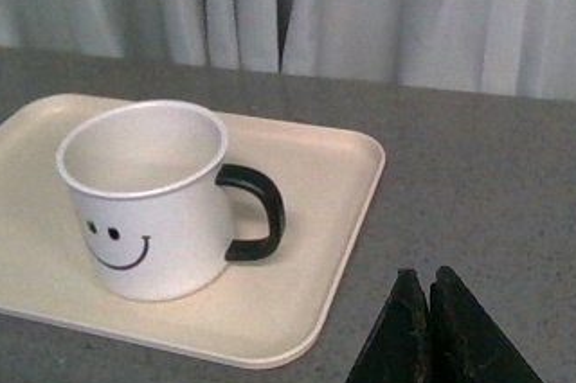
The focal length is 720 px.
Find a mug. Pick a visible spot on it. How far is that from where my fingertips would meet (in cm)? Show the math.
Where the fingertips would meet: pixel (426, 289), depth ≈ 10.0 cm
Mug: pixel (143, 166), depth ≈ 44.7 cm
Forward = object depth − fingertip depth = 44.7 − 10.0 = 34.7 cm
Right of the fingertips ≈ -14.9 cm
Down from the fingertips ≈ 0.1 cm
Distance = √(forward² + right² + down²) = √(34.7² + (-14.9)² + 0.1²) = 37.8 cm
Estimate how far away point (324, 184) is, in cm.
52.6
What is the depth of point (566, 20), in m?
0.599
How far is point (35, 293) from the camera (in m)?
0.430
